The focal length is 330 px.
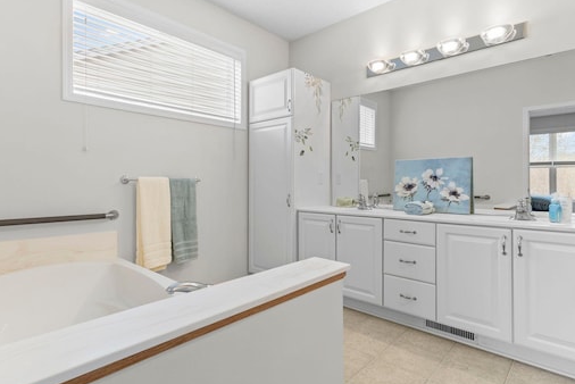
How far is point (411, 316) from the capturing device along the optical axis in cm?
247

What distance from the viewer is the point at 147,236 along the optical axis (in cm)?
247

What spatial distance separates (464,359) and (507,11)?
95.9 inches

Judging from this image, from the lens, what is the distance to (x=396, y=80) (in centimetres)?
293

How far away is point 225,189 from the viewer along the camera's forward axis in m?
3.18

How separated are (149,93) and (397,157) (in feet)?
7.01

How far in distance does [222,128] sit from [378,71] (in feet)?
5.15

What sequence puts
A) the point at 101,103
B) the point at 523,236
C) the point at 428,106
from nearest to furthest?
the point at 523,236, the point at 101,103, the point at 428,106

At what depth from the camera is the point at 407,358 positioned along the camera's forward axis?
2.05 m

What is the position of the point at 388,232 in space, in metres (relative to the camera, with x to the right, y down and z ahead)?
(0.76, 0.30, 2.49)

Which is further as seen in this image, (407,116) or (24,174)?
(407,116)

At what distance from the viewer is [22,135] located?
1969 mm

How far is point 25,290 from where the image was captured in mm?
1819

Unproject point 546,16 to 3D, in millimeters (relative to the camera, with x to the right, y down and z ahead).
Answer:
(1764, -1199, 2205)

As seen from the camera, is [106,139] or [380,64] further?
[380,64]

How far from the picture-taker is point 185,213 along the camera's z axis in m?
2.73

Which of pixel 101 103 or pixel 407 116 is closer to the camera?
pixel 101 103

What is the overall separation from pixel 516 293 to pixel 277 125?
223 cm

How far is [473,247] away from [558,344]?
25.1 inches

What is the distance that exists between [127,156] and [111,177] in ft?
0.66

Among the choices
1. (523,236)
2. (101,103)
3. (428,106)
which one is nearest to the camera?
(523,236)

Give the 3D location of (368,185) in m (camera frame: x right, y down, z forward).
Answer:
(0.76, -0.06, 3.06)

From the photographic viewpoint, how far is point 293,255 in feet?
10.1
